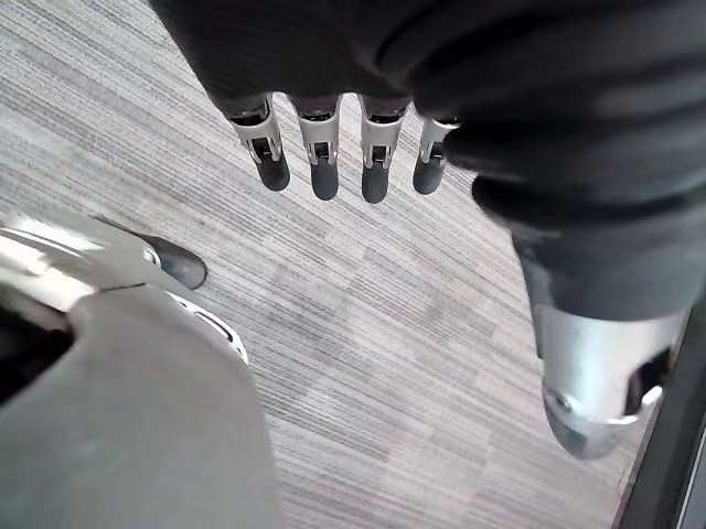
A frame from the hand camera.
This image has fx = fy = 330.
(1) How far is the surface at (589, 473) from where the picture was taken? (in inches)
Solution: Roughly 32.1 in.
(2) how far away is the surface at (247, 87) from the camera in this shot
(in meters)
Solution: Roughly 0.088 m.
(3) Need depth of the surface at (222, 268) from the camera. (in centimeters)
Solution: Roughly 54.7 cm.
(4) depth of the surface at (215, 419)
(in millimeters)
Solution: Roughly 131 mm.
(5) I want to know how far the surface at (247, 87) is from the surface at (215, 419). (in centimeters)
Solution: Roughly 11.8 cm.
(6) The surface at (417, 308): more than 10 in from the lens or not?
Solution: Yes.
